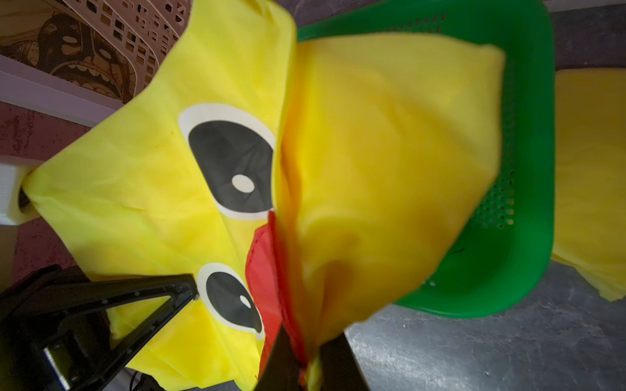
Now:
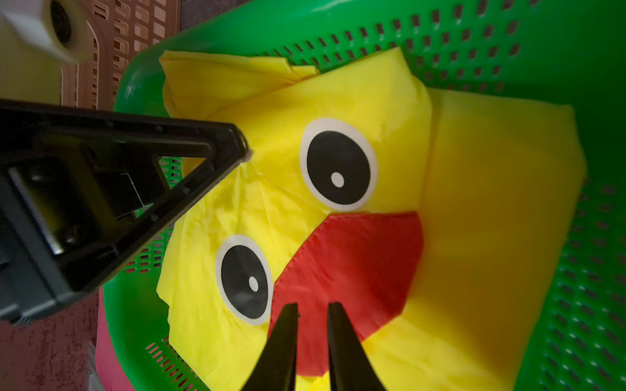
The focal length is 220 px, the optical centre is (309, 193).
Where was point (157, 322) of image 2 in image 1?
hidden
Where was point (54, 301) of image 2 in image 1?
moved
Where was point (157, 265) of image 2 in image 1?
hidden
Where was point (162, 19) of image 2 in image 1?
hidden
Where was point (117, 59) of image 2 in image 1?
hidden
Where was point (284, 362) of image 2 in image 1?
on the gripper
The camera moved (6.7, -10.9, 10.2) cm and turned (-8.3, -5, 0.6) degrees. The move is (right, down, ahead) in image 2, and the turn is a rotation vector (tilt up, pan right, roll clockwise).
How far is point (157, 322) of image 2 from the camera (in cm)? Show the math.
In image 1: hidden, so can't triangulate
Depth ≈ 23.0 cm
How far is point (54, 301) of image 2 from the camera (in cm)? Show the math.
In image 1: it moved, so can't triangulate
Depth ≈ 7.8 cm
